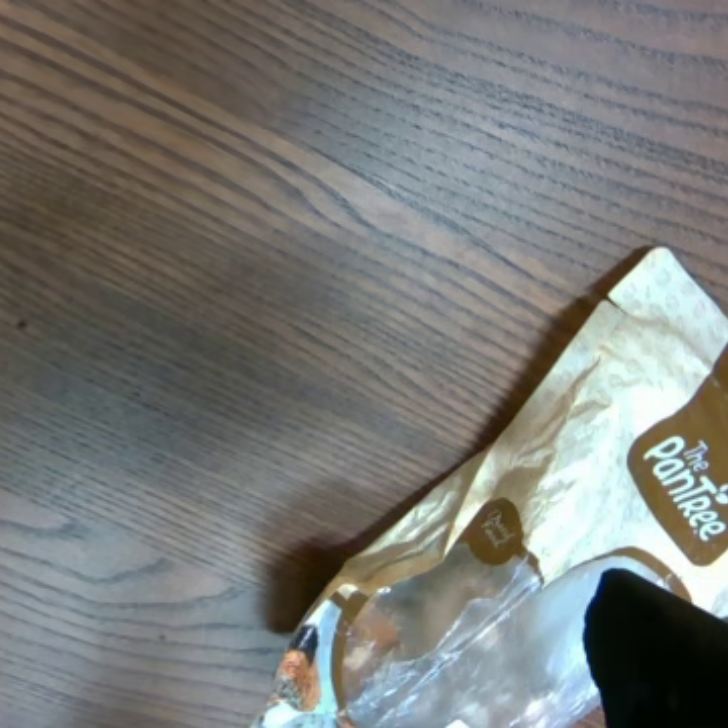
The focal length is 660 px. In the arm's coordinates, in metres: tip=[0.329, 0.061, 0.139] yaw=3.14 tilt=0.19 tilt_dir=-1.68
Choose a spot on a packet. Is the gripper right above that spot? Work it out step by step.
Packet: at (660, 474)
Where the gripper would land: (257, 352)
Error right in the picture ≈ 0.141 m
Error up in the picture ≈ -0.039 m
Picture right, in the arm's axes = (cos(yaw), sin(yaw)) = (cos(3.14), sin(3.14)) = (-1.000, 0.002)
Picture up, in the arm's axes = (-sin(yaw), cos(yaw)) = (-0.002, -1.000)
Move = error right × picture right + error up × picture up = 0.141 × (-1.000, 0.002) + (-0.039) × (-0.002, -1.000) = (-0.141, 0.039) m
New position = tip + move = (0.329, 0.061) + (-0.141, 0.039) = (0.188, 0.100) m
Length of the move = √((-0.141)² + 0.039²) = 0.146 m
Lined up (within 0.02 m)? 0.146 ≥ 0.02, so no
